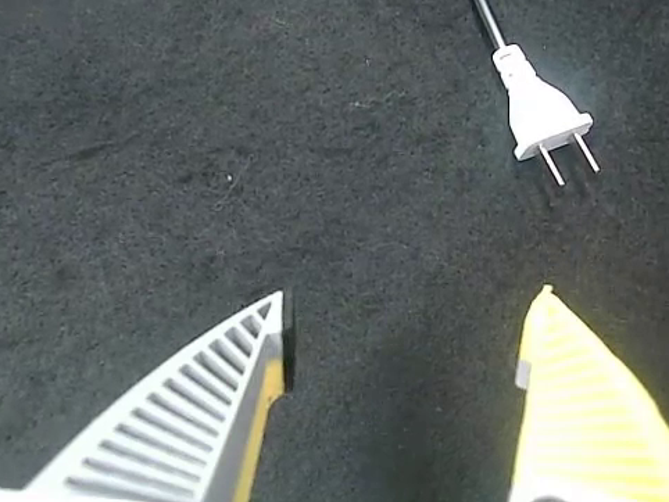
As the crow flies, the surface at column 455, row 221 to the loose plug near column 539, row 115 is 43 mm.
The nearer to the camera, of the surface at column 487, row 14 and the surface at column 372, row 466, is the surface at column 372, row 466.
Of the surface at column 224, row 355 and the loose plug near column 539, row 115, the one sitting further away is the loose plug near column 539, row 115.
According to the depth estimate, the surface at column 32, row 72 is 204 mm from the camera.
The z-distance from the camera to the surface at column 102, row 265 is 190 mm.
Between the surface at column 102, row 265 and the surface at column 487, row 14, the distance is 154 mm.
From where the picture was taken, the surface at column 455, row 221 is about 201 mm away.
